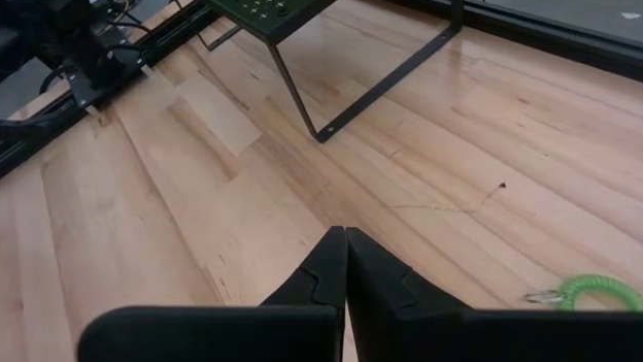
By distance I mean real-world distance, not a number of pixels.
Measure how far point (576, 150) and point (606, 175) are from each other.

around 2.8 cm

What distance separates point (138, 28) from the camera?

around 61.8 cm

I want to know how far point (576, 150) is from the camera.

around 26.7 cm

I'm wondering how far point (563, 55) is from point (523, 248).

around 20.5 cm

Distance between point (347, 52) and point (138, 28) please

around 44.1 cm

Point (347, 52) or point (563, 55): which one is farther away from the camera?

point (347, 52)

